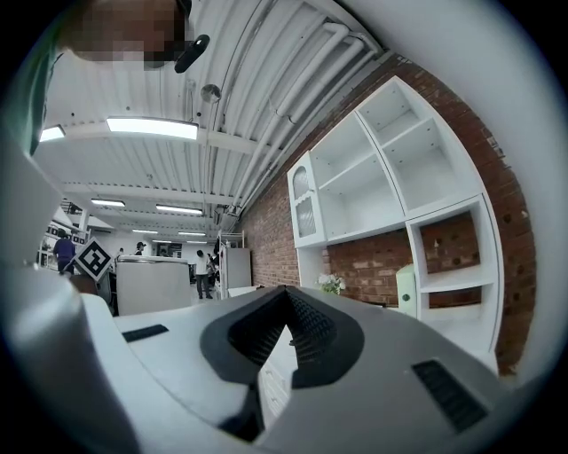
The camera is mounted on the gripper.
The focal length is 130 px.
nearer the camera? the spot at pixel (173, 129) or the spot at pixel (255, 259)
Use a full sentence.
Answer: Weighing the spot at pixel (173, 129) against the spot at pixel (255, 259) for camera distance, the nearer is the spot at pixel (173, 129).
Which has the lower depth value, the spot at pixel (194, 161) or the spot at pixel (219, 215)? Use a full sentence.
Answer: Of the spot at pixel (194, 161) and the spot at pixel (219, 215), nearest the camera position is the spot at pixel (194, 161).
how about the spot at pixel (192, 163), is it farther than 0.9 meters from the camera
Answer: yes
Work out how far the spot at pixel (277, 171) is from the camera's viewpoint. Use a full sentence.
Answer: The spot at pixel (277, 171) lies at roughly 2.15 meters from the camera.
